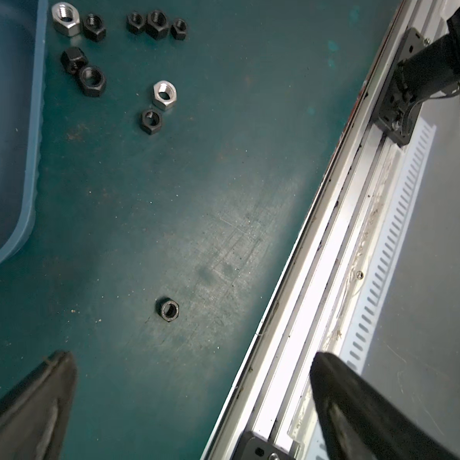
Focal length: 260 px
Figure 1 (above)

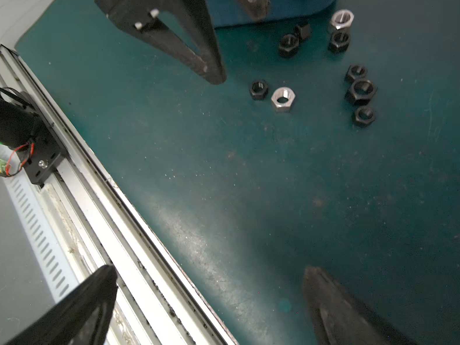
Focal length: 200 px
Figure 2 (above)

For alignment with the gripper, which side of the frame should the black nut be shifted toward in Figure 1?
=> Right.
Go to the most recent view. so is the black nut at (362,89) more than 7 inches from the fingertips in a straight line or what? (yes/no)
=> Yes.
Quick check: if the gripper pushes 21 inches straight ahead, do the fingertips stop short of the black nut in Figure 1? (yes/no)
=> No.
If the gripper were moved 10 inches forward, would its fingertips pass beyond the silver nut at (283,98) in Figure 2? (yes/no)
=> Yes.
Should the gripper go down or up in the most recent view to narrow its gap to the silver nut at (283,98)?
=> Up.
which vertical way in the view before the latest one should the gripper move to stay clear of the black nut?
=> Down.
